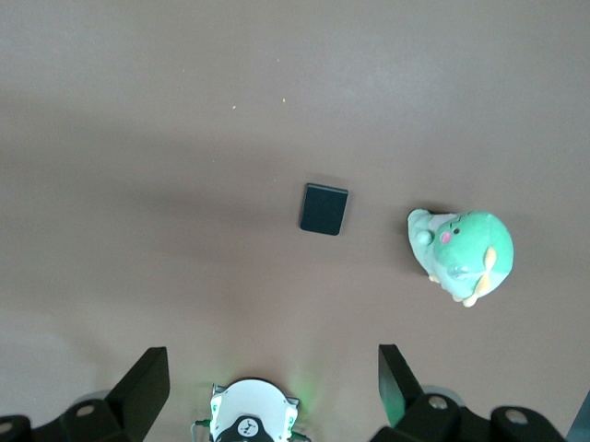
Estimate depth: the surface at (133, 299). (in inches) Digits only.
28.1
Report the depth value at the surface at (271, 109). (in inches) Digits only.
23.0
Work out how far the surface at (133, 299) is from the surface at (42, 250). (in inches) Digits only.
7.7
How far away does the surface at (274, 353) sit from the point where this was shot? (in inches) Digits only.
28.9
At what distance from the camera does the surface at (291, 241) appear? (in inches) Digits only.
25.8
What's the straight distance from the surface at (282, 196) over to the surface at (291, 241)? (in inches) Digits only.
3.4
